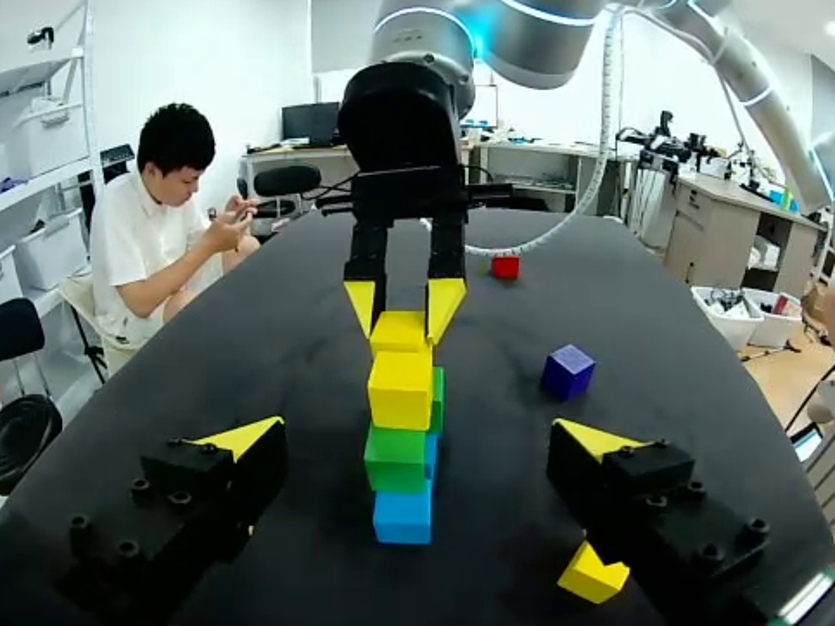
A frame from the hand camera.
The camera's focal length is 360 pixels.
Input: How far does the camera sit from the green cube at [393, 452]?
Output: Approximately 17.4 centimetres
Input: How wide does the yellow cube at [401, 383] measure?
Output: Approximately 3.1 centimetres
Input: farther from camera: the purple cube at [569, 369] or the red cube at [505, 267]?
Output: The red cube
